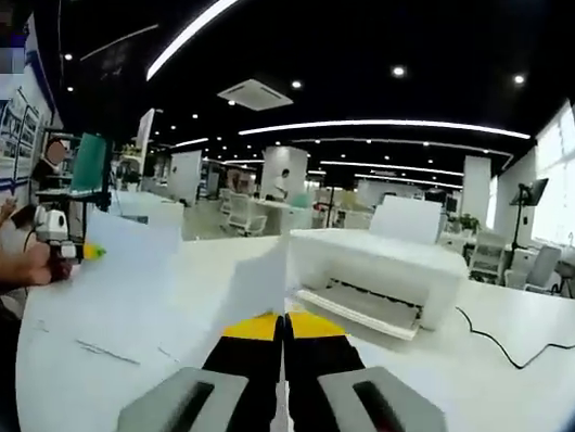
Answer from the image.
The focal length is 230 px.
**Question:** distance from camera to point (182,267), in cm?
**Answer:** The camera is 57.8 cm from point (182,267).

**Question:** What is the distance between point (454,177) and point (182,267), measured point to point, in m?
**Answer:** They're about 6.148 m apart.

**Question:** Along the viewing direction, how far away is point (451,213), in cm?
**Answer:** It's 485.1 cm away.

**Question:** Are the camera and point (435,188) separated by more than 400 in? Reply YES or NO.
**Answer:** NO

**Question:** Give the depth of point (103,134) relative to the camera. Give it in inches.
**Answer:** The camera is 30.0 in from point (103,134).

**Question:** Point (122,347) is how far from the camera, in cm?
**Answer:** The depth is 21.6 cm.

